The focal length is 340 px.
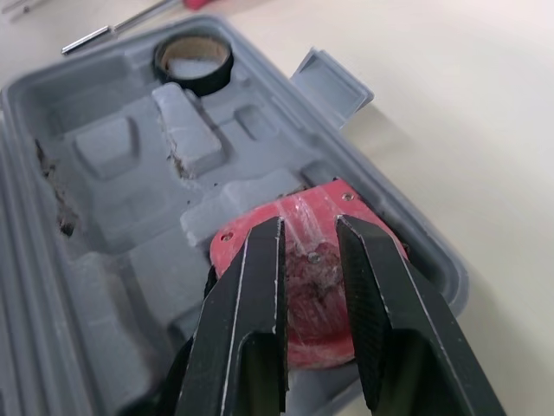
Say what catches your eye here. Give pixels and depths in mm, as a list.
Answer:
- red tape measure (311,278): 102 mm

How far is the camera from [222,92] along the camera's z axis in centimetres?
17.7

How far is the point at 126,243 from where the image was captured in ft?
0.438

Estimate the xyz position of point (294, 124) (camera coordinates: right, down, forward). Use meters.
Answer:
(0.008, -0.039, 0.158)

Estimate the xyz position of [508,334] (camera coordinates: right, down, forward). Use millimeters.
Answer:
(78, 42, 112)

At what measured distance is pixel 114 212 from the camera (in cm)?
14.1

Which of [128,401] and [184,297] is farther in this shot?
[184,297]

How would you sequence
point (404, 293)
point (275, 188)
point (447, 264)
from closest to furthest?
point (404, 293) < point (447, 264) < point (275, 188)

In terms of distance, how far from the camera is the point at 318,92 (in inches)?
6.26

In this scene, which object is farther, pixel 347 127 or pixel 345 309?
pixel 347 127

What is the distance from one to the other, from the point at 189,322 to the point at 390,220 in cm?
8.0

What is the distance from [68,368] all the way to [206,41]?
0.169 metres

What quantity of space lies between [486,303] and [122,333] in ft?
0.409

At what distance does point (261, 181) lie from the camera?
13.8 centimetres

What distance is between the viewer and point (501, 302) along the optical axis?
4.64 inches

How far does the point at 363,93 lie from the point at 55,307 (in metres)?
0.145

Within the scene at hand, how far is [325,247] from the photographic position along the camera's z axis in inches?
4.17

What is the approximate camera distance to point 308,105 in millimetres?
153
